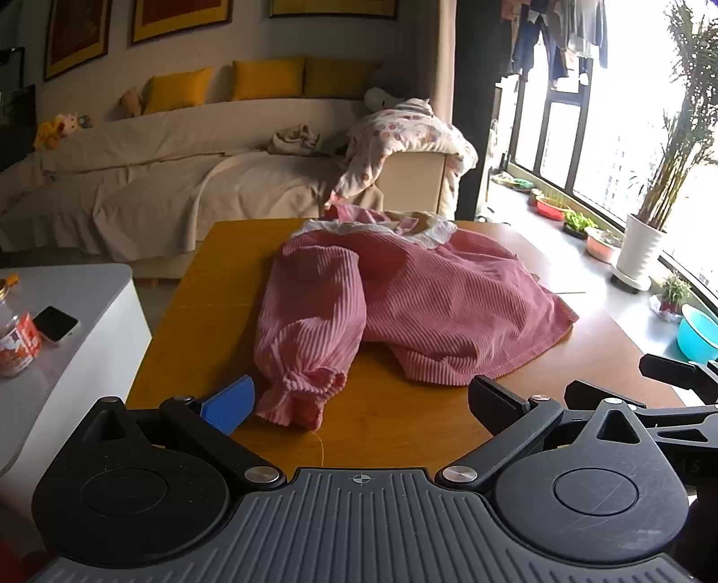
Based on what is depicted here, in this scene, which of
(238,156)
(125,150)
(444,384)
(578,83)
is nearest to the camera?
(444,384)

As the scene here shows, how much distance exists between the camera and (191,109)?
56.22 inches

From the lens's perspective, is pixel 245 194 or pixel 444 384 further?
pixel 245 194

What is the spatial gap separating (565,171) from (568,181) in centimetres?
14.3

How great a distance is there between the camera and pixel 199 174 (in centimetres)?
112.6

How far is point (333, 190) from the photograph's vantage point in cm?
104.0

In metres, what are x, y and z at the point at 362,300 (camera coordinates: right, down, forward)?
(0.003, 0.004, 0.292)

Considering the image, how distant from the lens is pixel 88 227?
103.9cm

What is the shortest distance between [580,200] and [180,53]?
321.3 centimetres

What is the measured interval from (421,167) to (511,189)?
264.1 cm

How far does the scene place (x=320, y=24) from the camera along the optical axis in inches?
53.67

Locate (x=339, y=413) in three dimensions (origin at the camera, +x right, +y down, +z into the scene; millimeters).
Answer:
(-16, 94, 256)

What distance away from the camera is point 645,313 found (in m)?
1.362

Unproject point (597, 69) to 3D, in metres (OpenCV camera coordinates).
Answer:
(2.019, -1.923, 1.790)

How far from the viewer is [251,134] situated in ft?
4.824

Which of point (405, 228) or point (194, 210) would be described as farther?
point (194, 210)

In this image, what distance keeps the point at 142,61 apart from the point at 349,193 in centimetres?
171.9

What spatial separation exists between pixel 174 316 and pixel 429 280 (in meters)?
0.281

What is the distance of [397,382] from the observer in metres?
0.288

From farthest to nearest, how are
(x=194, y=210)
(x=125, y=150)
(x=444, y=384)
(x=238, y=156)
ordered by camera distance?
1. (x=125, y=150)
2. (x=238, y=156)
3. (x=194, y=210)
4. (x=444, y=384)

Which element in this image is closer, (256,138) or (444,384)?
(444,384)

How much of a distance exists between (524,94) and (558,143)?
902mm

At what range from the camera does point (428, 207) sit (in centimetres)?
111.4
